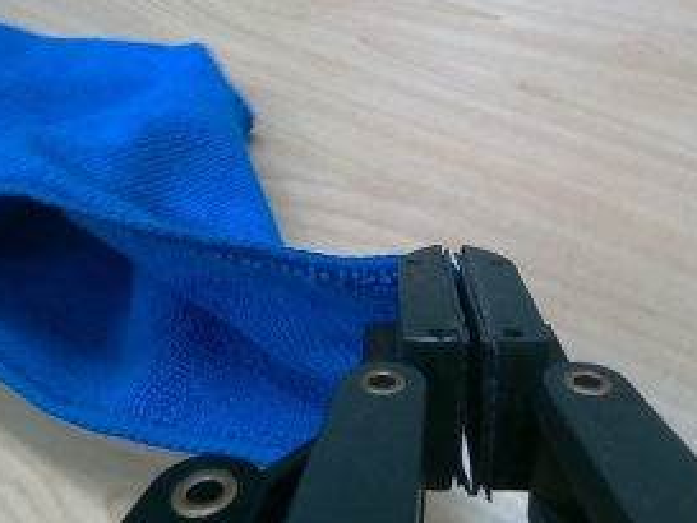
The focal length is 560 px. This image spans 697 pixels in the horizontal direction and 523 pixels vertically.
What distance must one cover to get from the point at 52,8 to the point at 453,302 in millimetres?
373

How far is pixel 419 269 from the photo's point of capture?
99 mm

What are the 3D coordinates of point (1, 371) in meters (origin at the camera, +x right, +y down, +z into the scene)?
(-0.092, 0.029, 0.157)

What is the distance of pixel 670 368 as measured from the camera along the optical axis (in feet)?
0.501

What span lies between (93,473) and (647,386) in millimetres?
156

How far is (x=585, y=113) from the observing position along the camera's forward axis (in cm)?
23.0

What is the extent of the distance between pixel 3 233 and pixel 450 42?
21.3cm

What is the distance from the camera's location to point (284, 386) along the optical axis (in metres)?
0.154

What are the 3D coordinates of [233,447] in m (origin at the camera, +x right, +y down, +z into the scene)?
(-0.027, 0.044, 0.134)

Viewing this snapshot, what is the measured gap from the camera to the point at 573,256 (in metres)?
0.183

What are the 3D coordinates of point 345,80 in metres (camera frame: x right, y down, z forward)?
(-0.001, -0.088, 0.269)

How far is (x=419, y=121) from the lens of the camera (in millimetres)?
240

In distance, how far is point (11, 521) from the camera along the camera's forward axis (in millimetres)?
155

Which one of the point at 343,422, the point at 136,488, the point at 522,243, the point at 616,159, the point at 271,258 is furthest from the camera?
the point at 616,159

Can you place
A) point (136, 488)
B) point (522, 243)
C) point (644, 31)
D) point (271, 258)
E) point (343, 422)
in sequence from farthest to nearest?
point (644, 31) → point (522, 243) → point (136, 488) → point (271, 258) → point (343, 422)

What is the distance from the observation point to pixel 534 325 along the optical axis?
0.255 feet

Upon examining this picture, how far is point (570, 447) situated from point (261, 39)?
0.290 metres

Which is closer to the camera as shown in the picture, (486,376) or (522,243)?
(486,376)

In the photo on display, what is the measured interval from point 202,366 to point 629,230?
0.147 metres

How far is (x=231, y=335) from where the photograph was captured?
165mm

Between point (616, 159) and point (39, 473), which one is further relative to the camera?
point (616, 159)

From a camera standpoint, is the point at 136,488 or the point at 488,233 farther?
the point at 488,233

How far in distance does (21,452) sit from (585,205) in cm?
19.7
